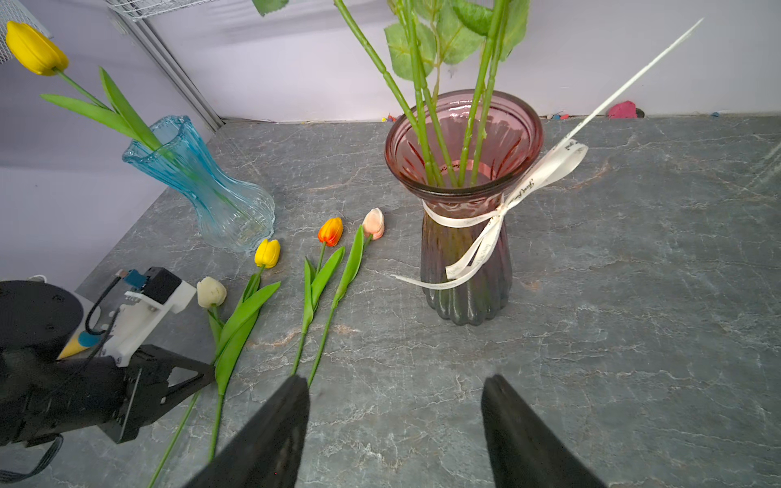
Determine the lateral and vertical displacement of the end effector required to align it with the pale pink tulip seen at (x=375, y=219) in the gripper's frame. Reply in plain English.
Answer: Aligning the claw with the pale pink tulip seen at (x=375, y=219) in the end effector's frame takes 2.8 centimetres left and 7.2 centimetres down.
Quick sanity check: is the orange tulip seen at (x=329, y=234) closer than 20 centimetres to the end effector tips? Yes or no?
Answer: no
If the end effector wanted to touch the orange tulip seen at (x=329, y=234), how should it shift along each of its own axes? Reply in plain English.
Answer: Using the gripper's own axes, the move from the fingertips to the orange tulip seen at (x=329, y=234) is 9.9 centimetres left, 9.4 centimetres down and 31.0 centimetres forward.
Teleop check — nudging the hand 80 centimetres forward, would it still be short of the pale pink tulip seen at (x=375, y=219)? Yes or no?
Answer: no
